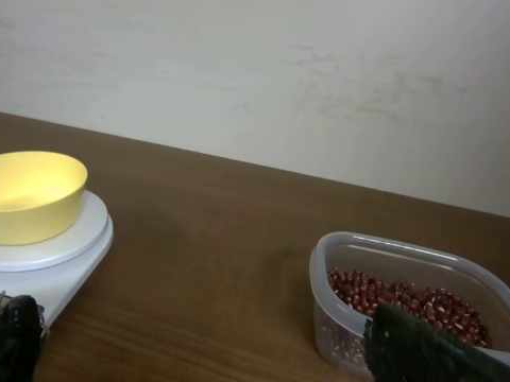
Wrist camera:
Which sideways move, left or right, gets the gripper away from the scale at <43, 270>? Answer: right
If you start at the scale at <43, 270> and move toward the bowl at <14, 192> in the picture, do you go down or up? Answer: up
Please indicate whether the bowl at <14, 192> is to the left or right of the robot's gripper in the image. Answer: left
